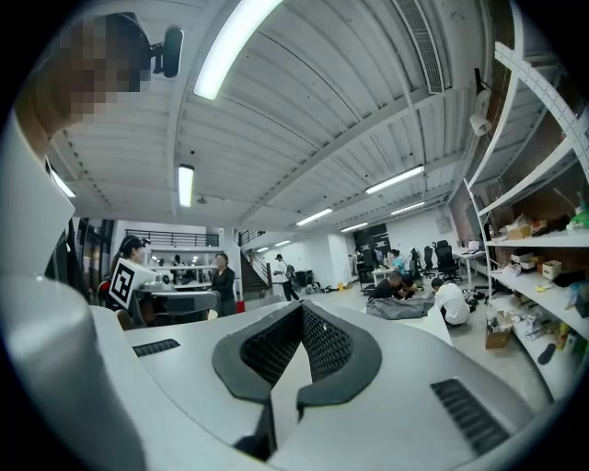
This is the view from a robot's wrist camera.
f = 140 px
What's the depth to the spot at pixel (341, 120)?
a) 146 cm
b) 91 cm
a) 146 cm
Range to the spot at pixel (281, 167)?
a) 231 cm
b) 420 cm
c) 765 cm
a) 231 cm
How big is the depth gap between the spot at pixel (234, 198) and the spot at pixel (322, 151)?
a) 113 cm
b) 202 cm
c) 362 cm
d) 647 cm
a) 113 cm
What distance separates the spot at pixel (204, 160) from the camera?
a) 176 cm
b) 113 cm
a) 176 cm
